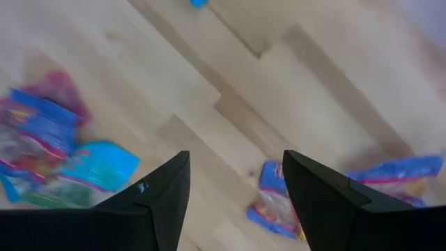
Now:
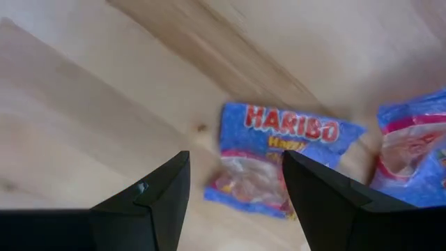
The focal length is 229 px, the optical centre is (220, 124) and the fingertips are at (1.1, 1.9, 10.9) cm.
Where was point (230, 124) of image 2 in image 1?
[267, 173]
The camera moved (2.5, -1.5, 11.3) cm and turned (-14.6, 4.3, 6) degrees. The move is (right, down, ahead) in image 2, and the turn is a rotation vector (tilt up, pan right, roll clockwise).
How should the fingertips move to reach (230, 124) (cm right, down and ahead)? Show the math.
In image 1: (267, 173)
Lens distortion: small
Without the rotation = (267, 173) rotated by (14.6, -4.3, -6) degrees = (250, 110)
Disparity in x = 250 − 230 = 20 px
Pixels from centre = 250 − 220 = 30 px
Depth = (focal length × move right − pixels from centre × move ahead) ÷ disparity = (229 × 2.5 − 30 × 11.3) ÷ 20 = (572.5 − 339) ÷ 20 = 233.5 ÷ 20 = 11.7 cm
Right of the camera = (x − centre x) × depth ÷ focal length = (230 − 220) × 11.7 ÷ 229 = 0.5 cm
Down from the camera = (y − centre y) × depth ÷ focal length = (124 − 124) × 11.7 ÷ 229 = 0.0 cm
From the fingertips = (right, down, depth) − fingertips = (0.5, 0.0, 11.7) − (1.1, 1.9, 10.9) = (-0.6, -1.9, 0.8) cm
Is that point where the fingertips would close? maybe
